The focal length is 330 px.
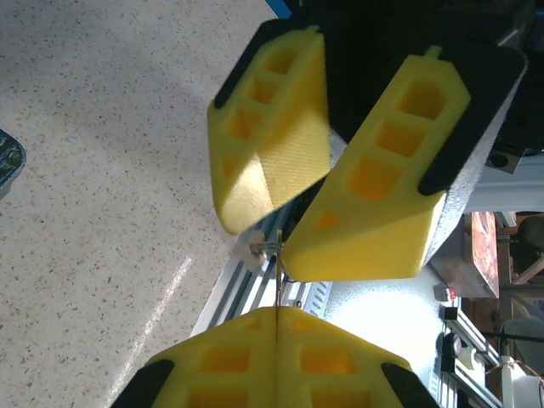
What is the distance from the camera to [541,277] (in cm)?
241.2

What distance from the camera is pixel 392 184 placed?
7.8cm

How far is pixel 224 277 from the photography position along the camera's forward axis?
373 millimetres

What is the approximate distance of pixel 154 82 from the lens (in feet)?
1.192

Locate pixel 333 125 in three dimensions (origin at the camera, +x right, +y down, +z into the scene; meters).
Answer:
(0.024, -0.030, 0.126)

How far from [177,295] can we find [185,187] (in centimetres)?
11.4

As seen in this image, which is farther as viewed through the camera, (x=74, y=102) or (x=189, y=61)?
(x=189, y=61)

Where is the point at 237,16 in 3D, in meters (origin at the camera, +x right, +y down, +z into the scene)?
(-0.050, -0.272, 0.478)

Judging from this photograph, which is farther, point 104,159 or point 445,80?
point 104,159

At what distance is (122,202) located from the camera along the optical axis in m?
0.314

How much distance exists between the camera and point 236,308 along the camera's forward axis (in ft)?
1.233

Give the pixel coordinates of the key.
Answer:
[278, 271]

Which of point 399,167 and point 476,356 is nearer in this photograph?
point 399,167

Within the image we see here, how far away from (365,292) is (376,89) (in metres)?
0.481

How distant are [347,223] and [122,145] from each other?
1.000 ft

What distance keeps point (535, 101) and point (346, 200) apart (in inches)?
2.87

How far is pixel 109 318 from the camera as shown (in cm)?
28.5

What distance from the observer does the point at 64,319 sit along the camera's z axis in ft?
0.862
